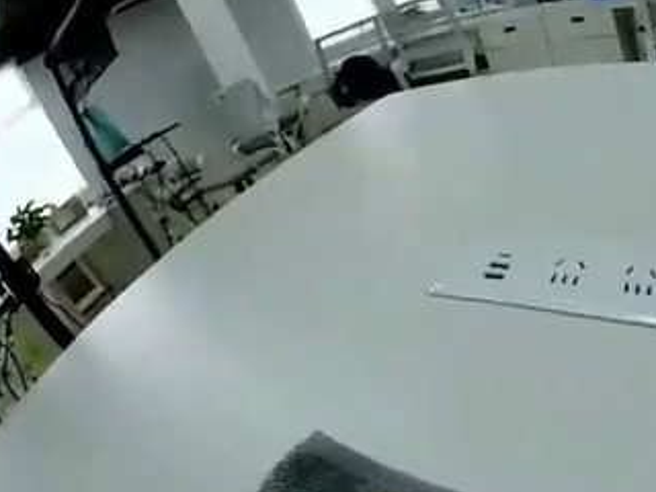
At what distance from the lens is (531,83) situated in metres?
0.592

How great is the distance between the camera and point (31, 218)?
8.137 feet

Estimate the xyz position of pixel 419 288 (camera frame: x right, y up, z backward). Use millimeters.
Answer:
(56, -25, -263)

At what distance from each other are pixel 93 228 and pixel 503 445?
2.068 metres

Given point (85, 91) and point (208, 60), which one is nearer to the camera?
point (85, 91)

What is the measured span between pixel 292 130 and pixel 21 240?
226.2 cm

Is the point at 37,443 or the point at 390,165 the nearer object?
the point at 37,443

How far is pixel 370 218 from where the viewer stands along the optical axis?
38.2cm

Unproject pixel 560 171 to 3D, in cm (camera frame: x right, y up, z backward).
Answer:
(18.6, 6.9, -31.6)

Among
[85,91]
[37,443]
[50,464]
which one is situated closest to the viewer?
[50,464]

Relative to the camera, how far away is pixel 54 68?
1448 millimetres

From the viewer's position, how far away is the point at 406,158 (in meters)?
0.479

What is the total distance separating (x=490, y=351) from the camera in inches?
7.60

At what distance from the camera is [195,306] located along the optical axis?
39.4cm

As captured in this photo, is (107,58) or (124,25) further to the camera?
(124,25)

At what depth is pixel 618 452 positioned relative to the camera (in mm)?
120

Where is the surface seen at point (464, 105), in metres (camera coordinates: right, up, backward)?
(0.193, 0.213, -0.594)

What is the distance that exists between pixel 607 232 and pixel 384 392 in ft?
0.554

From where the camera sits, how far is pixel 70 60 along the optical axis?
4.895ft

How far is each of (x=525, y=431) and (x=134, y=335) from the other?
0.383m

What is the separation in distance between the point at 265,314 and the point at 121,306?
295 millimetres

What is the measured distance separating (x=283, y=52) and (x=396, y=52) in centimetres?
197.4

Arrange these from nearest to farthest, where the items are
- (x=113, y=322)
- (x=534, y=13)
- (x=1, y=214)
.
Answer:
(x=113, y=322) < (x=534, y=13) < (x=1, y=214)
